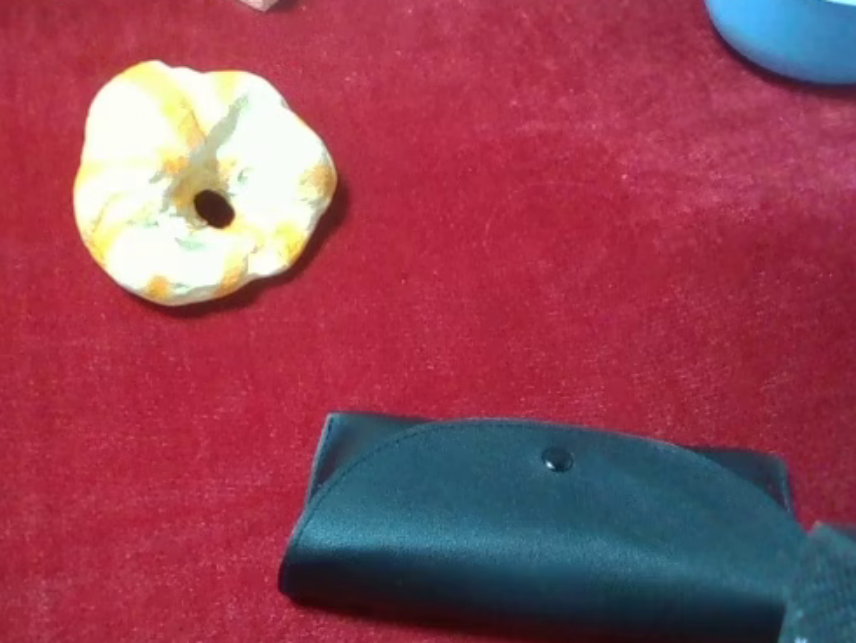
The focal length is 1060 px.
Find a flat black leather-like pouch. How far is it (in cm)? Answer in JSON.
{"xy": [540, 525], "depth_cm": 33.4}
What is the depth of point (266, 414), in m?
0.396
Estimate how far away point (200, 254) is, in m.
0.411
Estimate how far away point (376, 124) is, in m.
0.469
